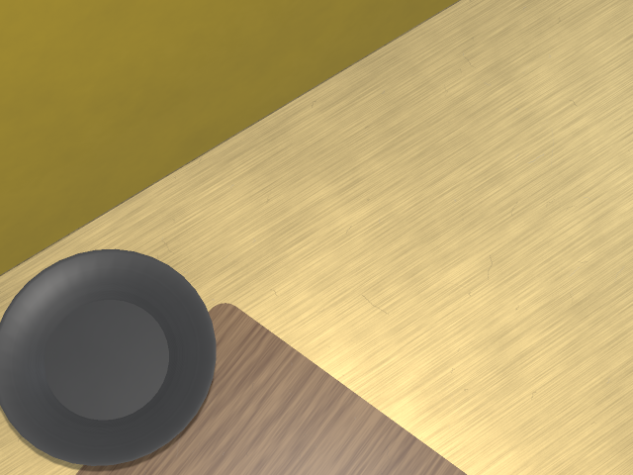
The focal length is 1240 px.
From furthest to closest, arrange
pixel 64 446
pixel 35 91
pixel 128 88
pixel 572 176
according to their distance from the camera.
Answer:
pixel 128 88 > pixel 35 91 > pixel 572 176 > pixel 64 446

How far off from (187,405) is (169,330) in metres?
0.06

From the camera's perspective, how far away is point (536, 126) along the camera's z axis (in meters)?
0.97

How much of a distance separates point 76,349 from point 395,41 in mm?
350

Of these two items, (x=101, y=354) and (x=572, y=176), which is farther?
(x=572, y=176)

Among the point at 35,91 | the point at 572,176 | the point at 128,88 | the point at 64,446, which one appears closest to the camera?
the point at 64,446

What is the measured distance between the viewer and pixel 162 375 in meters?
0.89

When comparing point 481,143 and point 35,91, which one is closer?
point 481,143

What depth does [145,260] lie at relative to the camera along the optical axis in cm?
90.8

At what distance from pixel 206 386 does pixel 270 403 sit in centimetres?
4.9

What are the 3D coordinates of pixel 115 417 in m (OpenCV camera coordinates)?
(-0.143, 0.127, 0.879)

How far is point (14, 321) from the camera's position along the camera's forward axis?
89.2 centimetres

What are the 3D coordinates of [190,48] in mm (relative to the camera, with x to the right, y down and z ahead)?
(-127, -189, 1247)

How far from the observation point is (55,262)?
90.7 centimetres

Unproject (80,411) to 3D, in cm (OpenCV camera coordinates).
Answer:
(-16.7, 12.3, 88.0)

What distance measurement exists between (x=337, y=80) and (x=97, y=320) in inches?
10.50

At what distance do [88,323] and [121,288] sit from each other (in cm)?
3.4

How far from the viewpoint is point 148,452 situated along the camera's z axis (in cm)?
85.7

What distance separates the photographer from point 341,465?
2.863 ft

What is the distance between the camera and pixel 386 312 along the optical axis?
914 mm

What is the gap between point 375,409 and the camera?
34.93 inches

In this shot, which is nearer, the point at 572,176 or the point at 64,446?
the point at 64,446

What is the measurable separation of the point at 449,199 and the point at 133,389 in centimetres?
27.7
